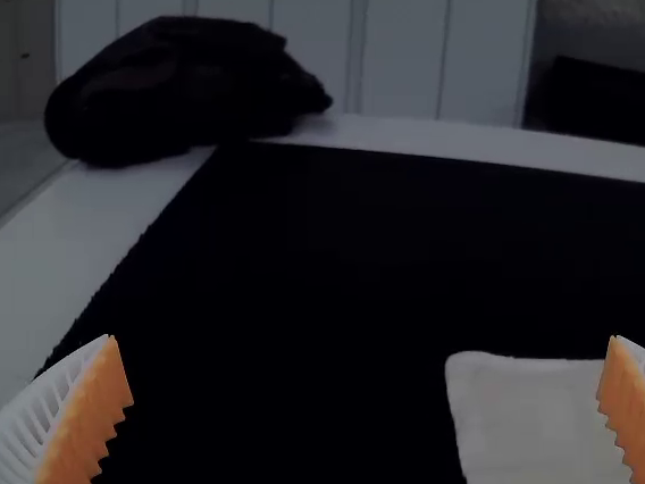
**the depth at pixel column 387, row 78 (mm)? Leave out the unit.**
3475

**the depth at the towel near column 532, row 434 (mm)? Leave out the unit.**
372

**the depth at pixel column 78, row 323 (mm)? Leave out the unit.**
470

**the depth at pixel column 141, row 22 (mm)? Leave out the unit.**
3453

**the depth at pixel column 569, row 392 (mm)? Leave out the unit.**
411

